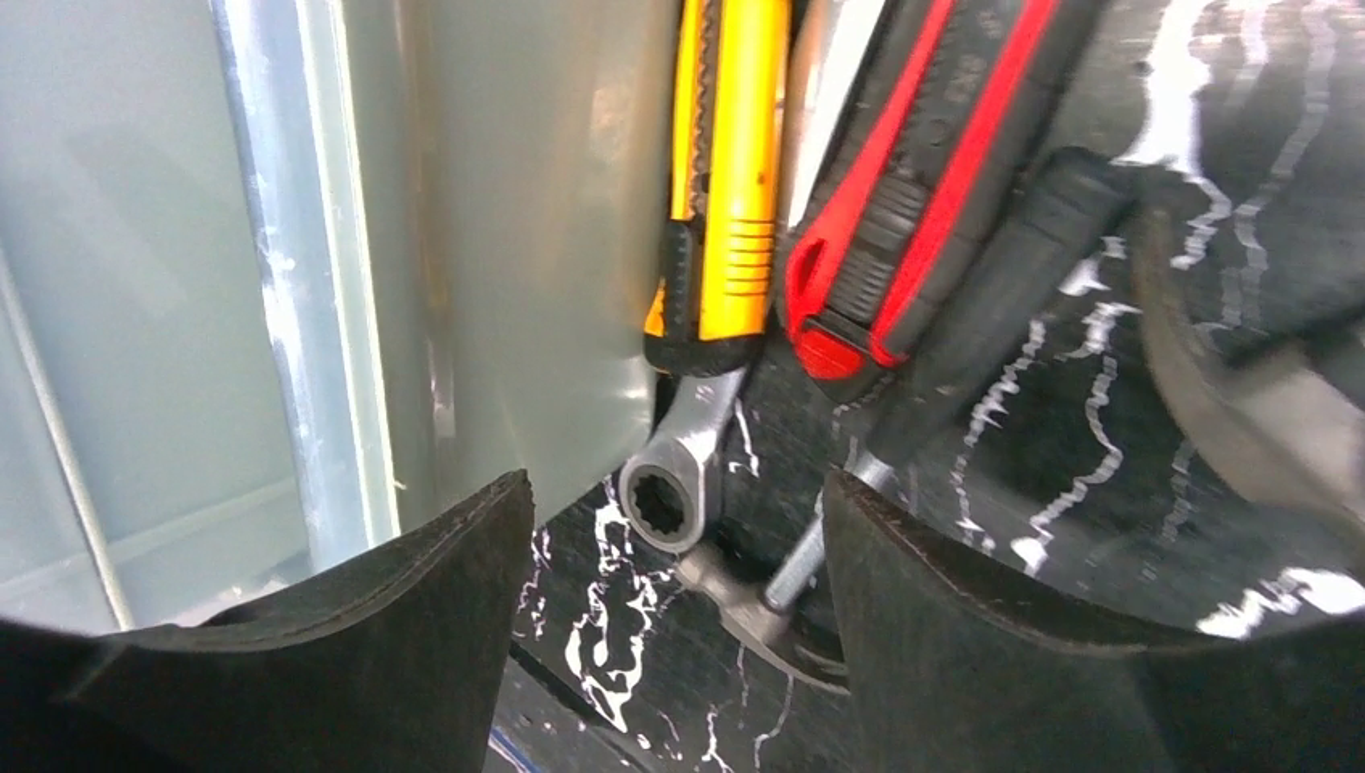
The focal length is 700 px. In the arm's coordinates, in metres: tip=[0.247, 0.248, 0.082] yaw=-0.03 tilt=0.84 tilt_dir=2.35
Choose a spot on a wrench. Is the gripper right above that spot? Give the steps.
Wrench: pixel (670, 474)
Where the gripper would land: (803, 392)
Error right in the image ~ -0.039 m
Error up in the image ~ -0.033 m
Image right, in the arm's axes = (cos(yaw), sin(yaw)) = (cos(-0.03), sin(-0.03)) = (1.000, -0.030)
Image up, in the arm's axes = (-sin(yaw), cos(yaw)) = (0.030, 1.000)
Move = error right * image right + error up * image up = -0.039 * (1.000, -0.030) + (-0.033) * (0.030, 1.000) = (-0.040, -0.032) m
New position = tip + move = (0.247, 0.248) + (-0.040, -0.032) = (0.207, 0.216) m
Length of the move = sqrt((-0.040)**2 + (-0.032)**2) = 0.051 m
Lined up (within 0.02 m)? 0.051 >= 0.02, so no
